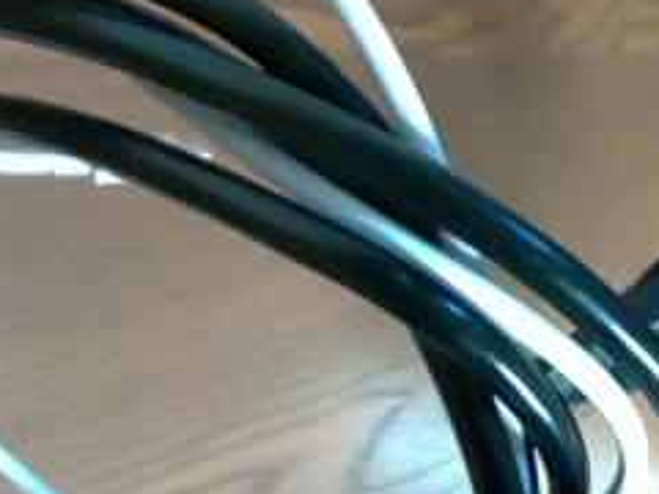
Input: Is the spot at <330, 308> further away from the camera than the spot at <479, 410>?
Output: yes
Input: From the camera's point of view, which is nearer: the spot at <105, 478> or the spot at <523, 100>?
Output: The spot at <105, 478> is nearer the lens.
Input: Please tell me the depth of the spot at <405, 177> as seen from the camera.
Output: It's about 7.4cm away.
